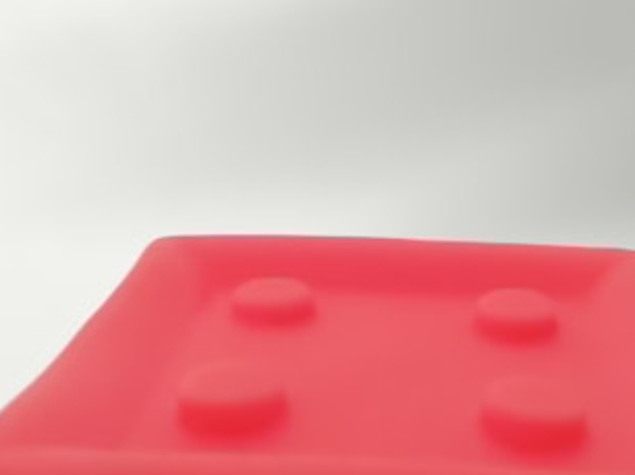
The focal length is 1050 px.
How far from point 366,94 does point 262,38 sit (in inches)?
1.00

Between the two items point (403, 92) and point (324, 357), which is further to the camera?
point (403, 92)

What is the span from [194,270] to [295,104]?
140 millimetres

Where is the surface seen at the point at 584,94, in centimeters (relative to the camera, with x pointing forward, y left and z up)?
(22.9, -5.9, 3.2)

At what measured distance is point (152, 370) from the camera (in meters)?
0.080

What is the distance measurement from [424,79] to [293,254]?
0.137 meters

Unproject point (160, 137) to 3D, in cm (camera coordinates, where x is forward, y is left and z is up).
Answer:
(24.1, 3.5, 2.2)

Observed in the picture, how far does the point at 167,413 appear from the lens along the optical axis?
74mm

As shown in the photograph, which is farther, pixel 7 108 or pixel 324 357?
pixel 7 108

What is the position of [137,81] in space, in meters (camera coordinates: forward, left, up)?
(0.238, 0.039, 0.034)

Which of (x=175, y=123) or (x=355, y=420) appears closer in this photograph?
(x=355, y=420)

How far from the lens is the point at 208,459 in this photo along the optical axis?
0.068m

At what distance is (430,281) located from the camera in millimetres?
98

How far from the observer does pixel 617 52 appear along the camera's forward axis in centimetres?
22.6

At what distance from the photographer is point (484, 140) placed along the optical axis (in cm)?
23.3

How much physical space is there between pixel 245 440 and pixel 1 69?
0.617 ft

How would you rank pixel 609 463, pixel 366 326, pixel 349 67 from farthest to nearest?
pixel 349 67
pixel 366 326
pixel 609 463

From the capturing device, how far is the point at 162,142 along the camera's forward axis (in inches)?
9.49

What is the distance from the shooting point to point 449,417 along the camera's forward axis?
74 millimetres

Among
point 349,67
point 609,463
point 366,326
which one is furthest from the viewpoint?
point 349,67

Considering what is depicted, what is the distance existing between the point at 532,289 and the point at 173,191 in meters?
0.156

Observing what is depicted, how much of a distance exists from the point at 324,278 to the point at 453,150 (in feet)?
0.463

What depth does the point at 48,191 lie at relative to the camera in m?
0.247
